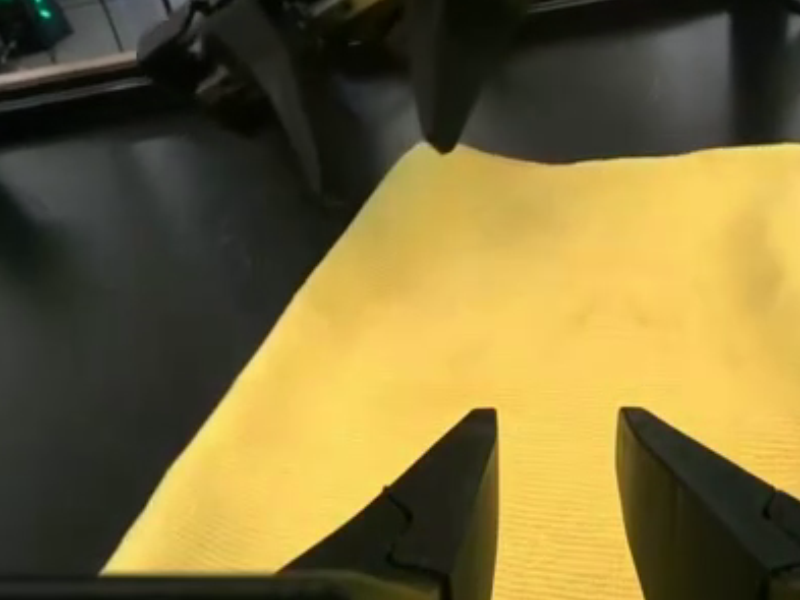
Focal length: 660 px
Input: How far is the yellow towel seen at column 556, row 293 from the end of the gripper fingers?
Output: 136 millimetres.
